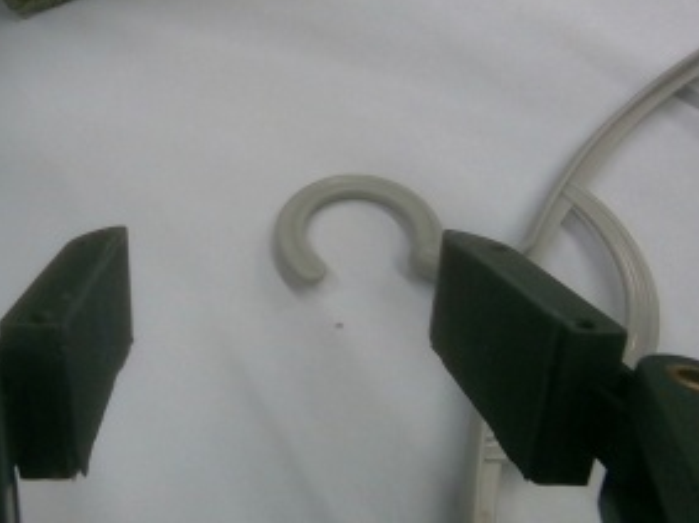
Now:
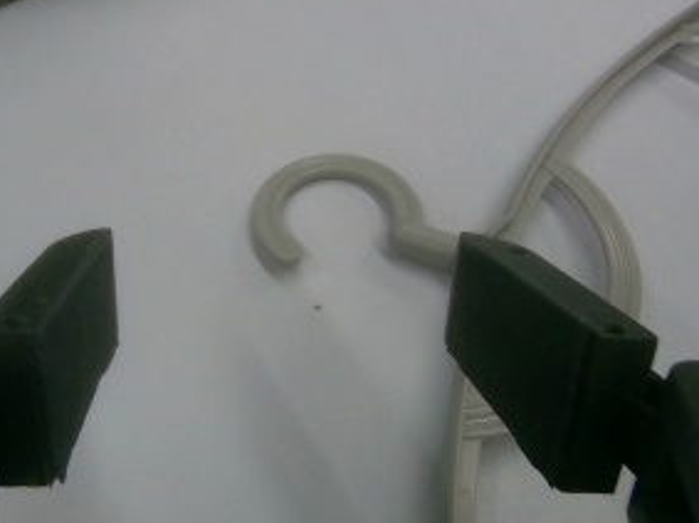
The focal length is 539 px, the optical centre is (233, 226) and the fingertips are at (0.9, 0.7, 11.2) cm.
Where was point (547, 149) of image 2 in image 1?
[566, 177]
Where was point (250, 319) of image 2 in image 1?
[272, 335]
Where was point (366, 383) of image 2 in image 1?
[386, 403]
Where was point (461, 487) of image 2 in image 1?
[481, 509]
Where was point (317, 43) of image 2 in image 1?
[340, 64]
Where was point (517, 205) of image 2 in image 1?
[537, 233]
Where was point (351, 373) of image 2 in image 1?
[372, 392]
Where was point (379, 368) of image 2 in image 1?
[399, 389]
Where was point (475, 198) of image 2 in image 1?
[495, 224]
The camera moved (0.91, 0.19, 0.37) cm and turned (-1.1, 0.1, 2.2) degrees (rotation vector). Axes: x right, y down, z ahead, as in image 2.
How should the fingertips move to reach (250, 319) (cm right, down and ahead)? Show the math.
Same point in image 1: (272, 335)
Lens distortion: small
Without the rotation = (272, 335) rotated by (1.1, -0.1, -2.2) degrees = (275, 323)
Shift in x = 275 - 250 = 25 px
Pixels from centre = 275 - 233 = 42 px
Depth = (focal length · move right - pixels from centre · move ahead) / shift = (539 · 0.91 - 42 · 0.37) / 25 = (490.49 - 15.54) / 25 = 474.95 / 25 = 19.0 cm
Right of the camera = (x - centre x) · depth / focal length = (250 - 233) · 19.0 / 539 = 0.6 cm
Down from the camera = (y - centre y) · depth / focal length = (319 - 226) · 19.0 / 539 = 3.3 cm
Offset = (right, down, depth) - fingertips = (0.6, 3.3, 19.0) - (0.9, 0.7, 11.2) = (-0.3, 2.6, 7.8) cm
Between the fingers? no
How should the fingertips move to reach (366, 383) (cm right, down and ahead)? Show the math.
Same point in image 1: (386, 403)
Lens distortion: small
Without the rotation = (386, 403) rotated by (1.1, -0.1, -2.2) degrees = (391, 386)
Shift in x = 391 - 366 = 25 px
Pixels from centre = 391 - 233 = 158 px
Depth = (focal length · move right - pixels from centre · move ahead) / shift = (539 · 0.91 - 158 · 0.37) / 25 = (490.49 - 58.46) / 25 = 432.03 / 25 = 17.3 cm
Right of the camera = (x - centre x) · depth / focal length = (366 - 233) · 17.3 / 539 = 4.3 cm
Down from the camera = (y - centre y) · depth / focal length = (383 - 226) · 17.3 / 539 = 5.0 cm
Offset = (right, down, depth) - fingertips = (4.3, 5.0, 17.3) - (0.9, 0.7, 11.2) = (3.4, 4.3, 6.1) cm
Between the fingers? no
